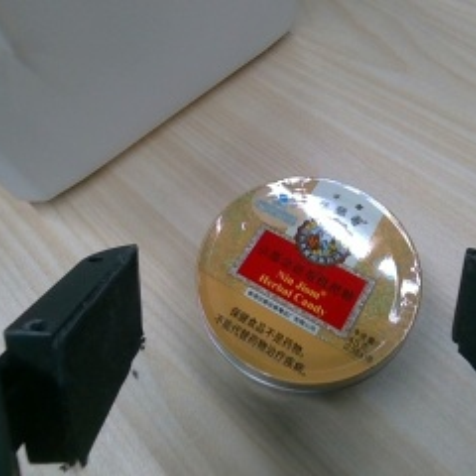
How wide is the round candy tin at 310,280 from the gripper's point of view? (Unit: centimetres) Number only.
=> 6.7
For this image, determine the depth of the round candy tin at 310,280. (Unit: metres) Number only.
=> 0.131
